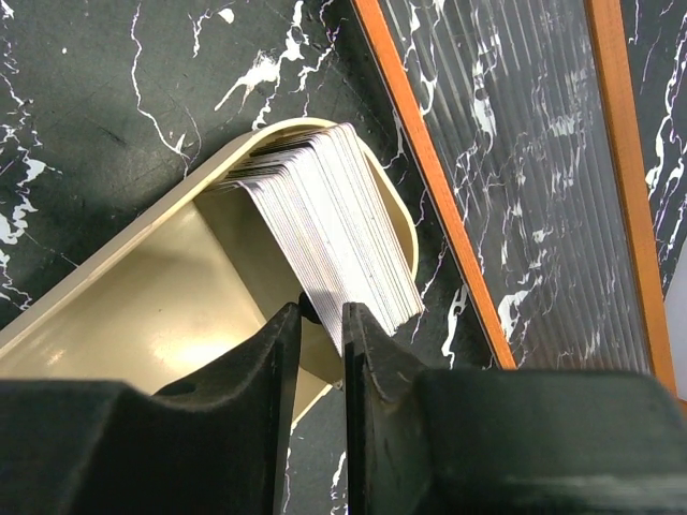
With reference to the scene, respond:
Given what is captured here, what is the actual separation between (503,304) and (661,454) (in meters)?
0.28

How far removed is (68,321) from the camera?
163mm

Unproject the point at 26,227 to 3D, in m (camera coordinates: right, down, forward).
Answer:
(-0.118, -0.012, 0.155)

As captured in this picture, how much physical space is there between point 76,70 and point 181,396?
0.14 meters

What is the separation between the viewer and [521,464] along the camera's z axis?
0.101ft

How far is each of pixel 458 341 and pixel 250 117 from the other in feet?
0.64

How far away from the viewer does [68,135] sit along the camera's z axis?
0.16 metres

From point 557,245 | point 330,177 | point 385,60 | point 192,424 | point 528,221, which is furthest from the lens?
point 557,245

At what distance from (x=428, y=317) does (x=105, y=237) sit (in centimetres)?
18.4

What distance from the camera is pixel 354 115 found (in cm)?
21.4

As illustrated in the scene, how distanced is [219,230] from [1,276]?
0.261 feet

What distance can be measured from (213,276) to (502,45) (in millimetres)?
215

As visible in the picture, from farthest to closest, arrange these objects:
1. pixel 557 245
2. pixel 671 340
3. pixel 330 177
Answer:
1. pixel 671 340
2. pixel 557 245
3. pixel 330 177

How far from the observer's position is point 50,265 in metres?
0.16

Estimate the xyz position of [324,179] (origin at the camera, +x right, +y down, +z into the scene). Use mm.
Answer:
(-7, -27, 142)

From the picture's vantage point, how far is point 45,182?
15.5cm

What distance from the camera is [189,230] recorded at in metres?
0.18

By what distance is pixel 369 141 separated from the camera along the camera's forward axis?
0.22 metres

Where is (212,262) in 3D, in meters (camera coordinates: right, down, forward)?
(-0.059, 0.000, 0.187)

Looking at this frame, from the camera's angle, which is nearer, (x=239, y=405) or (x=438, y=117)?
(x=239, y=405)

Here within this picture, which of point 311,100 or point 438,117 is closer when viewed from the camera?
point 311,100

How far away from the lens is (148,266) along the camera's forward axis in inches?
6.88

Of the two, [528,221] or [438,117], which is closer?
[438,117]
